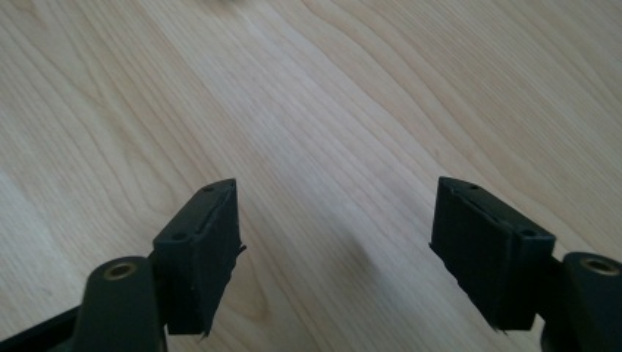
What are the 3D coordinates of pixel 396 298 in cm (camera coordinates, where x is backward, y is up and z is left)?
(-12.6, -4.9, -3.4)

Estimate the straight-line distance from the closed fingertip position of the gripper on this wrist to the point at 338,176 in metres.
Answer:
0.026

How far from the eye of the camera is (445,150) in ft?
0.500

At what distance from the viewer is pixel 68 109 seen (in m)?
0.123

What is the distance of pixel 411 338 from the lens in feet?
0.399

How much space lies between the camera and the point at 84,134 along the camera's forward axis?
121mm

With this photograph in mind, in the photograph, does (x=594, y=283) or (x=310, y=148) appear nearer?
(x=594, y=283)

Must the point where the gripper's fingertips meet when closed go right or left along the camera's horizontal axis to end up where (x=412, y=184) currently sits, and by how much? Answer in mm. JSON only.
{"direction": "right", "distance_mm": 37}

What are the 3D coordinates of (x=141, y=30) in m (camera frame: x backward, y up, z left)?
(-0.142, 0.065, 0.076)

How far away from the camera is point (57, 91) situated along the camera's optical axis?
0.124 meters

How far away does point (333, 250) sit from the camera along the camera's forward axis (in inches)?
5.00

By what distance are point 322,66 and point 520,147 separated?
10.9 centimetres

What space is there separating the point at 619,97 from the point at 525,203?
108 mm

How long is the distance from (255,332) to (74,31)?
0.472 feet

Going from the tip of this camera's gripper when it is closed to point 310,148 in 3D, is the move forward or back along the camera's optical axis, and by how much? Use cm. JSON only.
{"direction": "forward", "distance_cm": 2.7}

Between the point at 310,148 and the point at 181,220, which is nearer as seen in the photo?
the point at 181,220

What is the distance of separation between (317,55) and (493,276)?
124 millimetres

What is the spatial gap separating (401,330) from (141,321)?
0.102 metres

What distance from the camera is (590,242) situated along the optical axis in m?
0.152

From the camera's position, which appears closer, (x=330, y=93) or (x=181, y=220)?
(x=181, y=220)

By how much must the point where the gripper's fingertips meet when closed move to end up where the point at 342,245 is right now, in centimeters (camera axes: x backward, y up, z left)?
(-1.6, -2.2, -0.4)

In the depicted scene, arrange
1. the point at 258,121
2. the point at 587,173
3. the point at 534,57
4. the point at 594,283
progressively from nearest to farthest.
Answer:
the point at 594,283 → the point at 258,121 → the point at 587,173 → the point at 534,57

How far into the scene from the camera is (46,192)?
0.367 ft

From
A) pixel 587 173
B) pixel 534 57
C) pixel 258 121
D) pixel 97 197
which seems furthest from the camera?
pixel 534 57

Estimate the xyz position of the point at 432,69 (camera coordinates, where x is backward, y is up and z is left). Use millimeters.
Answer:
(-168, 56, -64)

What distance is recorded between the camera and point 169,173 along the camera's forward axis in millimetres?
123

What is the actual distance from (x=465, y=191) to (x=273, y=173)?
7.4cm
